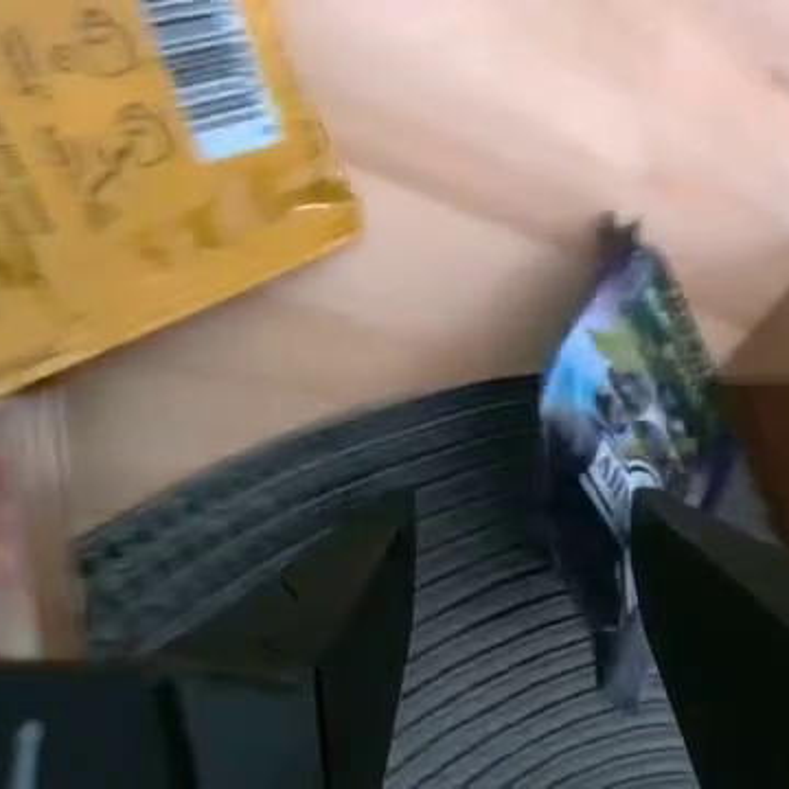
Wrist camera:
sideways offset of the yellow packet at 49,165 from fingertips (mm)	left 57
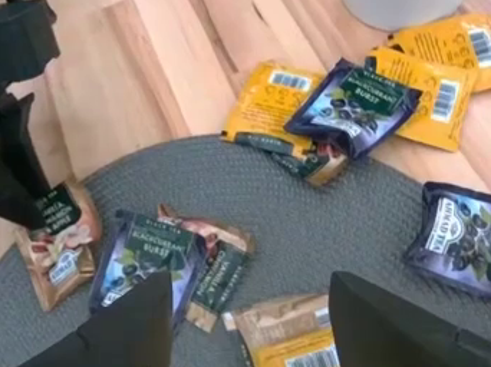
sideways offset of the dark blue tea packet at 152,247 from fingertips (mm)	left 49
